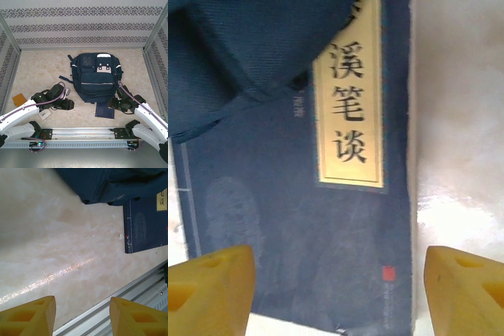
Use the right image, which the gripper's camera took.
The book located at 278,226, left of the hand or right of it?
left
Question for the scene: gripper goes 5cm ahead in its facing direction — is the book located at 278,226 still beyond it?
yes
